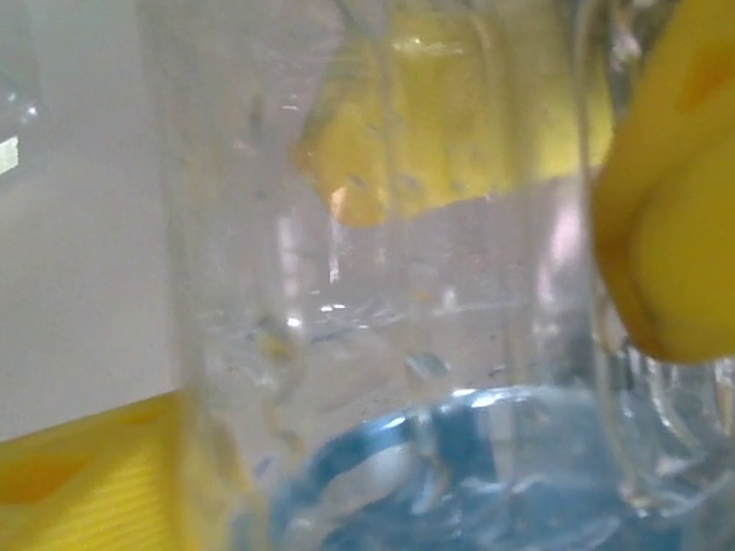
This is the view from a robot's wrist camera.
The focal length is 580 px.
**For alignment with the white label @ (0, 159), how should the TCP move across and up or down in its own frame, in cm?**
Left: 30.4cm, then down: 6.9cm.

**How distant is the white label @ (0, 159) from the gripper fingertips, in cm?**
42.1cm.

